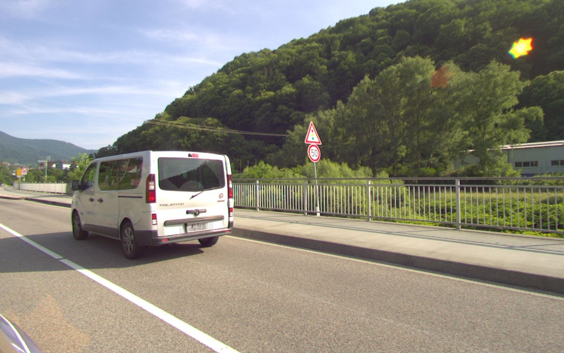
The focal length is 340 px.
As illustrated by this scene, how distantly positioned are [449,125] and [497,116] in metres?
8.28

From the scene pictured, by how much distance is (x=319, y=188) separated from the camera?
1084cm

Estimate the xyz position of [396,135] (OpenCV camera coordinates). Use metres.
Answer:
(24.22, -8.32, 71.31)

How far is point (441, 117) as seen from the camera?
201ft

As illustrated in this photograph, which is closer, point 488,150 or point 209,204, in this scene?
point 209,204

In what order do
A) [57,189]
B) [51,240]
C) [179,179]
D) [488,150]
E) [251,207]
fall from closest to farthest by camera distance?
[179,179]
[251,207]
[51,240]
[57,189]
[488,150]

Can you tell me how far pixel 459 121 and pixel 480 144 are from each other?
5749 mm

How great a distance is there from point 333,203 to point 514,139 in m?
61.9

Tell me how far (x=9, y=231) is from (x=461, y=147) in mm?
64544

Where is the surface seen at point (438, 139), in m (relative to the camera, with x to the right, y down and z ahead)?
(28.74, -6.51, 61.75)

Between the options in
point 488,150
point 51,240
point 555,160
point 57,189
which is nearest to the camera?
point 51,240

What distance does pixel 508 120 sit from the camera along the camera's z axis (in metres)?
56.6

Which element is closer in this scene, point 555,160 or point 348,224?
point 348,224

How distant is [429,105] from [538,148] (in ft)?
74.9

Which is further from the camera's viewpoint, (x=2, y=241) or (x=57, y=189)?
(x=57, y=189)

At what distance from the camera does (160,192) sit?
5.47 meters

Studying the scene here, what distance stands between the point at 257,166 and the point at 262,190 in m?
0.43

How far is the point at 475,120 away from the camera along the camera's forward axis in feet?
203

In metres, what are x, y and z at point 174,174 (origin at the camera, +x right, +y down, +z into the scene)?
(-1.59, -0.03, 5.11)

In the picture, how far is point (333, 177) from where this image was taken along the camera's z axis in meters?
10.4

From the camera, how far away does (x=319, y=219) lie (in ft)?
33.0

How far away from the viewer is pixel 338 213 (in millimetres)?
10387

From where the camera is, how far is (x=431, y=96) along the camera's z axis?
65.7 metres
